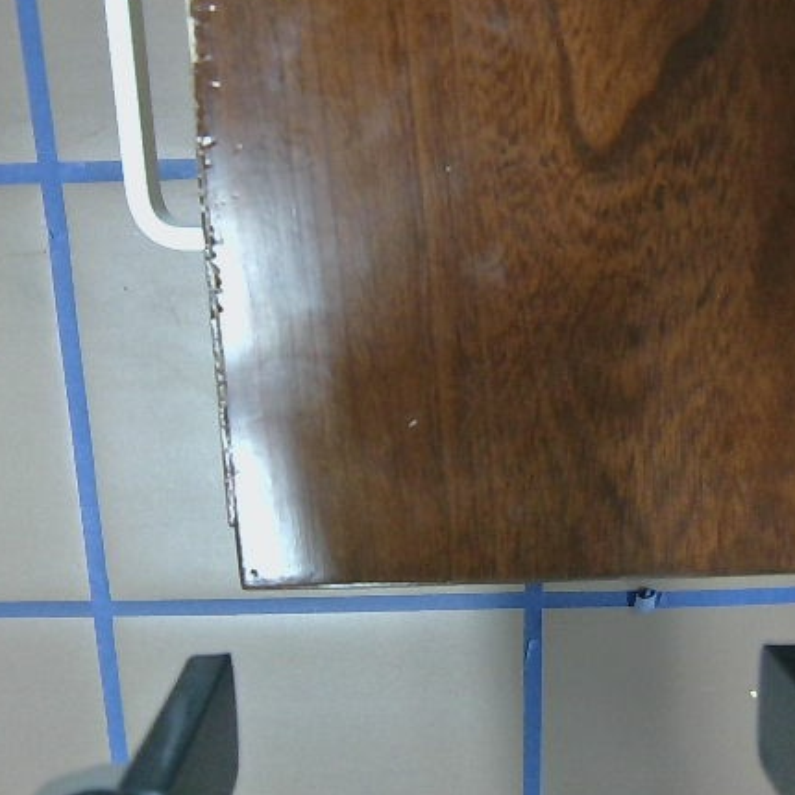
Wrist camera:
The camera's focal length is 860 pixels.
Q: find the forward offset of the white handle at (132, 97) from the fingertips along the tool axis
Report lengths in millimeters.
A: 143 mm
Q: Tell me the sideways distance I'd have to cover to line up with the white handle at (132, 97). Report lengths in millimeters.
A: 112 mm left
Q: I'm the arm. In my wrist camera, how far is the white handle at (132, 97) above or below where I'm pointing? Report lengths in millimeters.
A: 131 mm up
